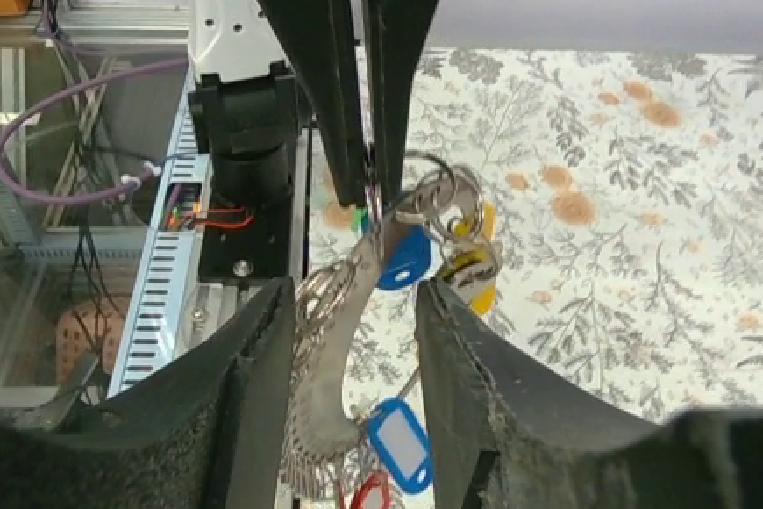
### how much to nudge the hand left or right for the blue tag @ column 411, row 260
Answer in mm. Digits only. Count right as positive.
+15

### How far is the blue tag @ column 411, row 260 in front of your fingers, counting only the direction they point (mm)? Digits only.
31

